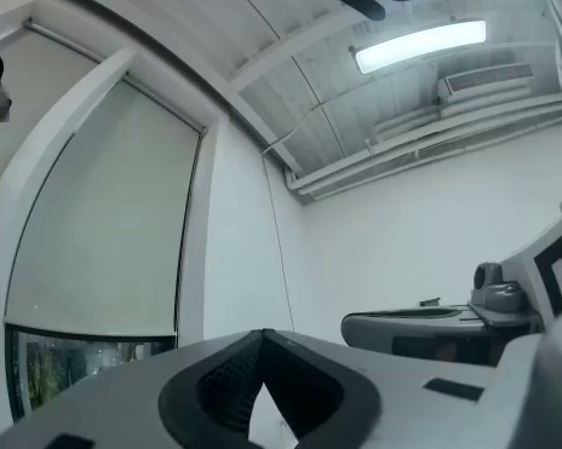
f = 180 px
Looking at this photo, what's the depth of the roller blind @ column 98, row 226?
0.54 m
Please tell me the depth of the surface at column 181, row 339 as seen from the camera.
0.69 m
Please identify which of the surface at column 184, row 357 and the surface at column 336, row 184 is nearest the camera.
The surface at column 184, row 357
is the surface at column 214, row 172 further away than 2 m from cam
No
